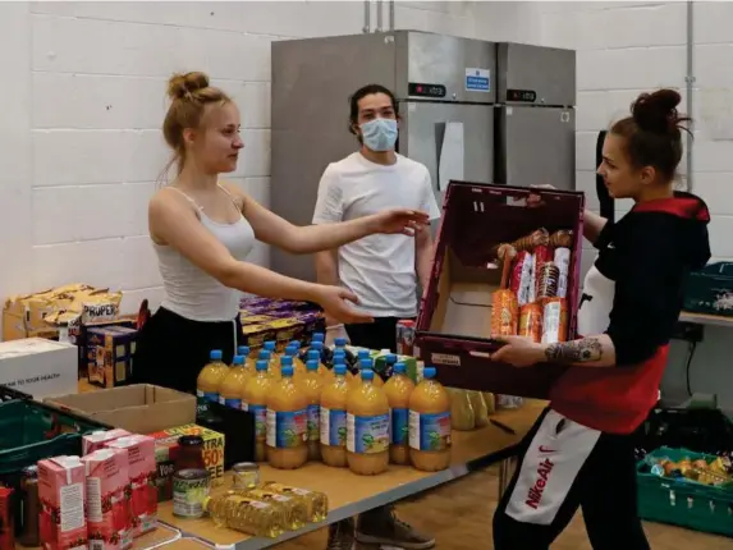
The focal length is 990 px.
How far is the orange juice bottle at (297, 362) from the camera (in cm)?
266.2
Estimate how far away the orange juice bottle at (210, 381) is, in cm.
262.5
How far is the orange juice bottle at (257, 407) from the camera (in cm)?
248.0
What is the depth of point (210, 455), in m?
2.305
